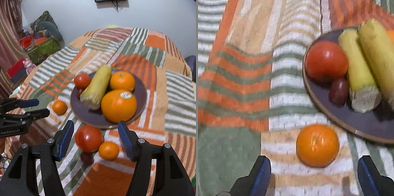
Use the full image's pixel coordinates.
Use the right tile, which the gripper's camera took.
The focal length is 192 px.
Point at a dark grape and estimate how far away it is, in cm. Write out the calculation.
Location: (339, 95)
Endpoints: (336, 106), (341, 78)
Apparent size = √((341 − 336)² + (106 − 78)²) = 28 px
Physical size ≈ 2.9 cm
Depth = focal length × physical size ÷ apparent size = 192 × 2.9 ÷ 28 = 19.9 cm
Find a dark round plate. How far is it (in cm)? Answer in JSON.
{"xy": [380, 125], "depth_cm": 19.2}
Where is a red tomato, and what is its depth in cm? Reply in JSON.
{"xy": [325, 60], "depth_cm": 18.7}
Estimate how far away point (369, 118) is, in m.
0.199
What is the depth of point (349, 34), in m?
0.230
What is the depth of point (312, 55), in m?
0.189
